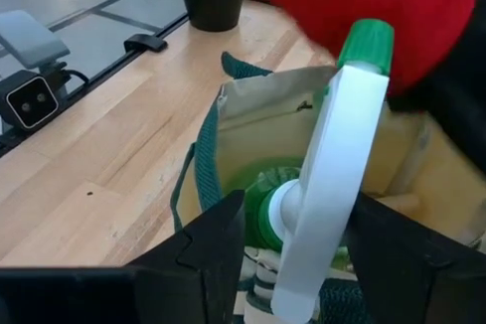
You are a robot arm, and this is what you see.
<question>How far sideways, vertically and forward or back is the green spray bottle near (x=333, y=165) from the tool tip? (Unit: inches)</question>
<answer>right: 0.4, up: 0.8, back: 0.5</answer>
